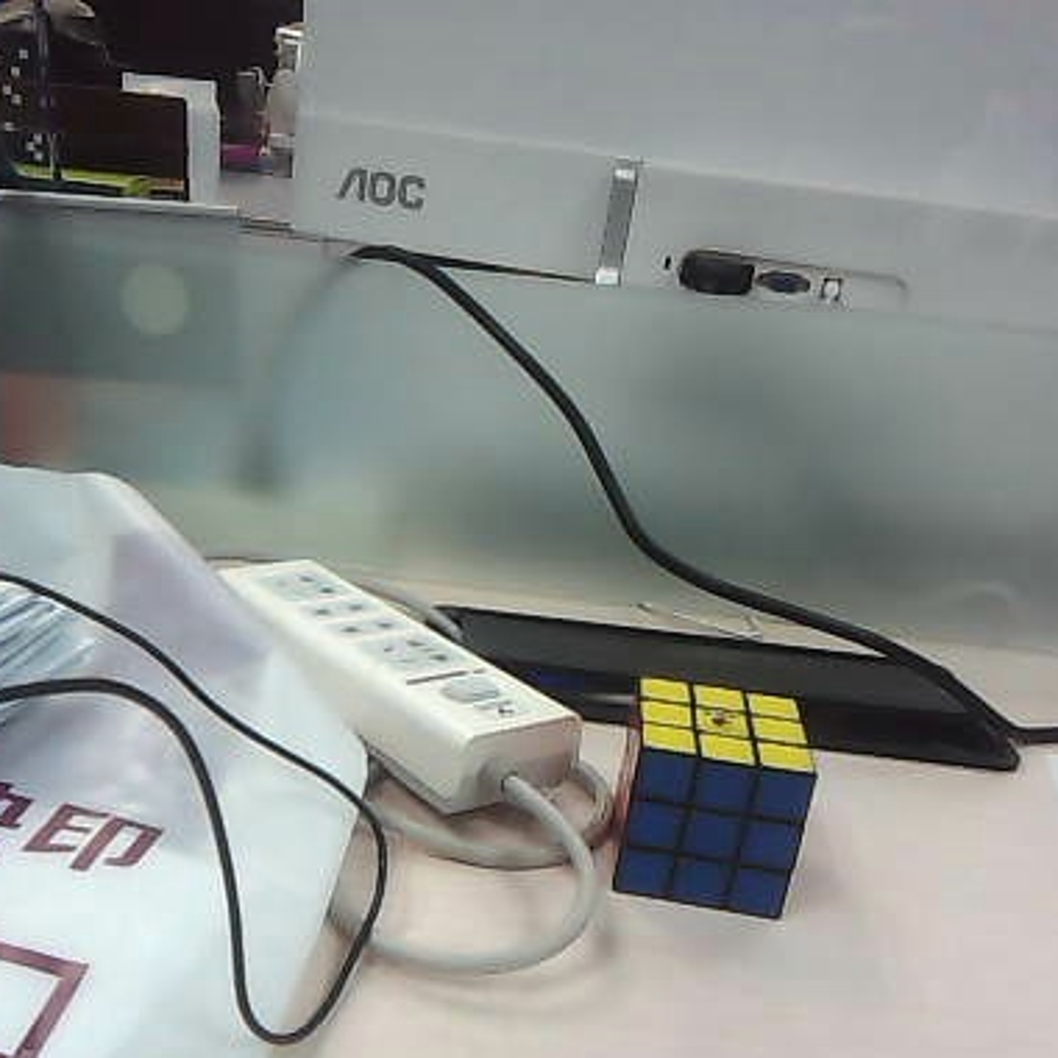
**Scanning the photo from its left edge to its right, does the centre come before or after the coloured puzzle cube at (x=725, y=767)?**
before

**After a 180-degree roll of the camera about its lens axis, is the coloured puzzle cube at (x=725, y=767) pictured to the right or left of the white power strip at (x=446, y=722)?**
left

